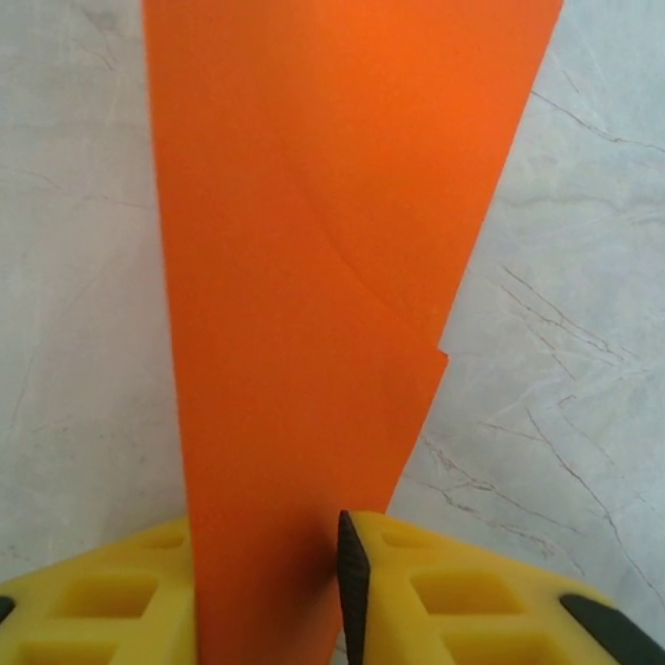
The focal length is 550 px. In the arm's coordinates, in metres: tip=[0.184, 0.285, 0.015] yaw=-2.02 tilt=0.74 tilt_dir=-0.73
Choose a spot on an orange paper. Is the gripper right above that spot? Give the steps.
Orange paper: at (333, 135)
Where the gripper would land: (284, 539)
Error right in the image ≈ 0.012 m
Error up in the image ≈ 0.081 m
Image right, in the arm's axes = (cos(yaw), sin(yaw)) = (cos(-2.02), sin(-2.02)) = (-0.434, -0.901)
Image up, in the arm's axes = (-sin(yaw), cos(yaw)) = (0.901, -0.434)
Move = error right * image right + error up * image up = 0.012 * (-0.434, -0.901) + 0.081 * (0.901, -0.434) = (0.068, -0.046) m
New position = tip + move = (0.184, 0.285) + (0.068, -0.046) = (0.252, 0.239) m
Length of the move = sqrt(0.068^2 + (-0.046)^2) = 0.082 m
Lined up (within 0.02 m)? 0.082 >= 0.02, so no
